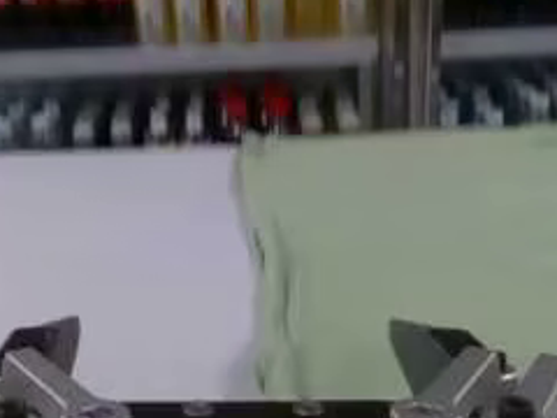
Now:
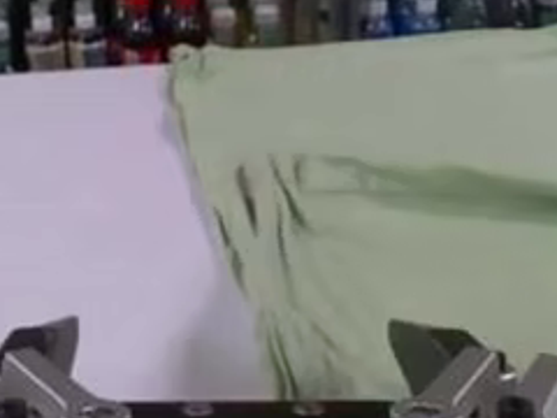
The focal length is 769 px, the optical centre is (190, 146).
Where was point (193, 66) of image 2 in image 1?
[255, 148]
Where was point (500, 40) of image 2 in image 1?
[481, 138]
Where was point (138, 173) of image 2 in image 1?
[202, 212]
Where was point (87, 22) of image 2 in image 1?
[195, 125]
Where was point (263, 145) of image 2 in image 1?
[288, 199]
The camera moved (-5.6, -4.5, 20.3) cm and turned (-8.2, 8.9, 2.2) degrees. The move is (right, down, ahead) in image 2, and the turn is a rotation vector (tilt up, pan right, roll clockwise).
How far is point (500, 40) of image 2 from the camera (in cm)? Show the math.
Same point in image 1: (481, 138)
Lens distortion: small
Corrected for the turn = (481, 138) rotated by (8.2, -8.9, -2.2) degrees = (351, 21)
Disparity in x = 351 - 500 = -149 px
Pixels from centre = 351 - 190 = 161 px
Depth = (focal length * move right - pixels from centre * move ahead) / disparity = (769 * (-5.6) - 161 * 20.3) / (-149) = (-4306.4 - 3268.3) / (-149) = -7574.7 / (-149) = 50.8 cm
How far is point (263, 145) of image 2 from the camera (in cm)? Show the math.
Same point in image 1: (288, 199)
Lens distortion: small
Corrected for the turn = (288, 199) rotated by (8.2, -8.9, -2.2) degrees = (168, 87)
Disparity in x = 168 - 263 = -95 px
Pixels from centre = 168 - 190 = -22 px
Depth = (focal length * move right - pixels from centre * move ahead) / disparity = (769 * (-5.6) - (-22) * 20.3) / (-95) = (-4306.4 - (-446.6)) / (-95) = -3859.8 / (-95) = 40.6 cm
